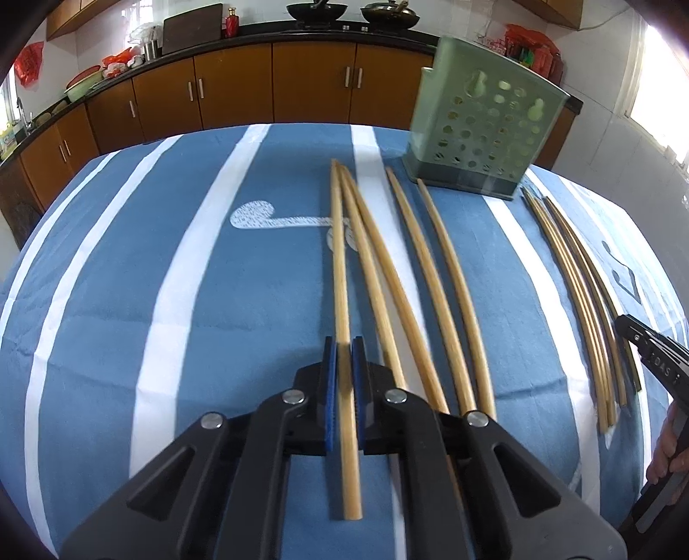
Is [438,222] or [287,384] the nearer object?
[287,384]

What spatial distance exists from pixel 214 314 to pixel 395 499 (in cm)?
13.5

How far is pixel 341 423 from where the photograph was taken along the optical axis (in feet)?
0.350

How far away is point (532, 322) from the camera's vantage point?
152 mm

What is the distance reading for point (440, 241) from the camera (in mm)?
186

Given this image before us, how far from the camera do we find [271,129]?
0.939 feet

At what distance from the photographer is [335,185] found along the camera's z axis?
211 mm

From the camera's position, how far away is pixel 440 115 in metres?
0.177

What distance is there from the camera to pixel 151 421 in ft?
0.312

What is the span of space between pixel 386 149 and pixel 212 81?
121.3 cm

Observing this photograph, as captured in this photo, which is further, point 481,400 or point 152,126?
point 152,126

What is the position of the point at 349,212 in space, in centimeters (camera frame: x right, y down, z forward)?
(0.4, -5.2, 19.4)

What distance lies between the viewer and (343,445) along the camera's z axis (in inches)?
3.97

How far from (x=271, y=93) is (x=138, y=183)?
1129 mm

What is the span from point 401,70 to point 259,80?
687 mm

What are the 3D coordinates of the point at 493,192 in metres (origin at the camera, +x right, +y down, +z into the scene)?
(0.161, -0.096, 0.242)

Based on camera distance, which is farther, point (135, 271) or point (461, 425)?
point (135, 271)
